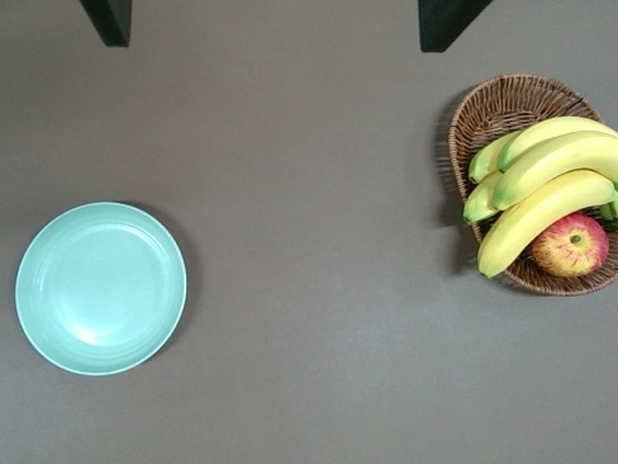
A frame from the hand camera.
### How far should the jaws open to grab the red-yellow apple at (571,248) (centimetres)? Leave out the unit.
7.7

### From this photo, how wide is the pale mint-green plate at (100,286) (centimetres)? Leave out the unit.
20.2

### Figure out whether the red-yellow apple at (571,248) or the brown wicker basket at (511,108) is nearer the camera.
red-yellow apple

